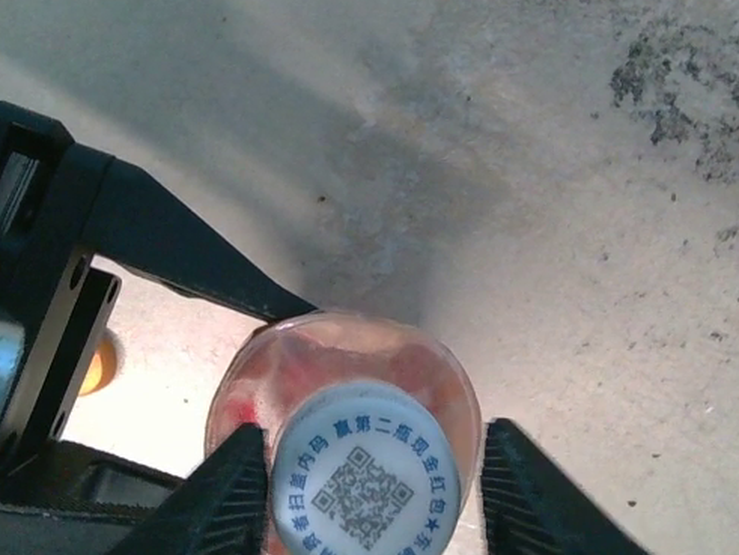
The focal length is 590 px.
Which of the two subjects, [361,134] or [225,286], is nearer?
[225,286]

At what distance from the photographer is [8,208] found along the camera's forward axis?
4.81 inches

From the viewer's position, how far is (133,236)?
0.417 feet

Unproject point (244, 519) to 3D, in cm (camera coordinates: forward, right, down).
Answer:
(8.0, -1.7, 3.2)

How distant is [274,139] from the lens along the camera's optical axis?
276 mm

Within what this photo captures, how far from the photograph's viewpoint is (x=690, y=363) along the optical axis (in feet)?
0.890

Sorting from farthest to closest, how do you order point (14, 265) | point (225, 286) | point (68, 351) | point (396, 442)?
point (68, 351)
point (225, 286)
point (14, 265)
point (396, 442)

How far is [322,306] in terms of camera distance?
0.279 meters

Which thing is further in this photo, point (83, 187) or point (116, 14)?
point (116, 14)

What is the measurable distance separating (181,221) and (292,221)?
0.481 feet

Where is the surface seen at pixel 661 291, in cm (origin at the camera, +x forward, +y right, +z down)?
(27.0, 13.4, 0.6)

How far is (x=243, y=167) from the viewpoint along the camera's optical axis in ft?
0.911

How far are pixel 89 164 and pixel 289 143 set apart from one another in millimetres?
159

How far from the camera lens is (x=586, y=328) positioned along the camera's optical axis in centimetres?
27.3

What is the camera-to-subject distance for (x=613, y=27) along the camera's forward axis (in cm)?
26.5

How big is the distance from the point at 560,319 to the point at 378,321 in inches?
6.00

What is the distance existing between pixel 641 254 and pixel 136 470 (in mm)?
226

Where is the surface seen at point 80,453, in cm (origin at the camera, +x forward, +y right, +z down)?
(16.4, -8.0, 4.9)

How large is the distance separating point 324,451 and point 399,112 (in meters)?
0.210

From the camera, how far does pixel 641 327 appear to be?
0.891ft

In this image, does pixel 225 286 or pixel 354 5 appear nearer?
pixel 225 286

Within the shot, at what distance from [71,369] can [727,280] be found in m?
0.268

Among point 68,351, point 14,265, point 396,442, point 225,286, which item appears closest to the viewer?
point 396,442
